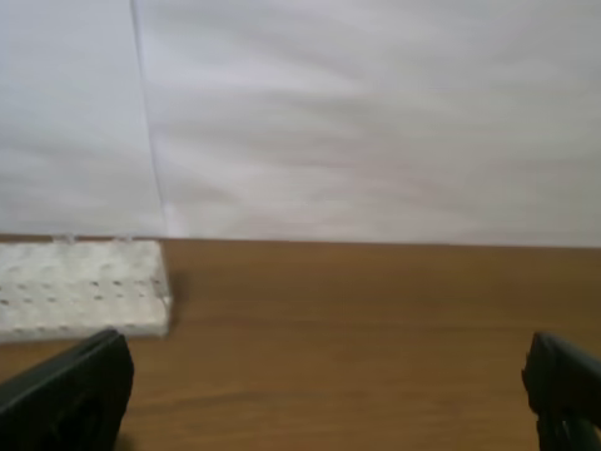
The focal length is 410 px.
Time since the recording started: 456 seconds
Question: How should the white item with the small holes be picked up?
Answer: Grip it gently by its solid sides and keep it level as you lift it.

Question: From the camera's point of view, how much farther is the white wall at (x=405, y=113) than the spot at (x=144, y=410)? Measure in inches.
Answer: 5.3

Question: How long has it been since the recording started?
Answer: It has been 456 seconds since the recording started.

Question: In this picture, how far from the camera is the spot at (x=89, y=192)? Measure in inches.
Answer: 23.1

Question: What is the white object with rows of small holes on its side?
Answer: A white rack with holes

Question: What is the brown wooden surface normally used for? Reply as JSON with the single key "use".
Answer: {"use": "supporting objects placed on it"}

